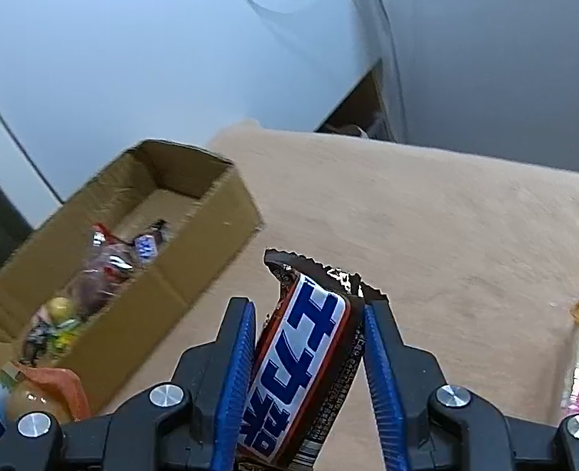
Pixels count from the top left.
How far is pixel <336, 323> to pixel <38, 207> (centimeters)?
37.6 centimeters

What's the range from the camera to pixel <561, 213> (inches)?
10.7 inches

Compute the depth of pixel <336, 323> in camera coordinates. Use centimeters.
11.8 centimeters

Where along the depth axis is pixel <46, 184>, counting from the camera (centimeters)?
39.3 centimeters

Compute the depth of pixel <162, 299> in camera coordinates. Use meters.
0.316 meters

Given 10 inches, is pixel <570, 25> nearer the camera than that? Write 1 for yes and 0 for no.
0

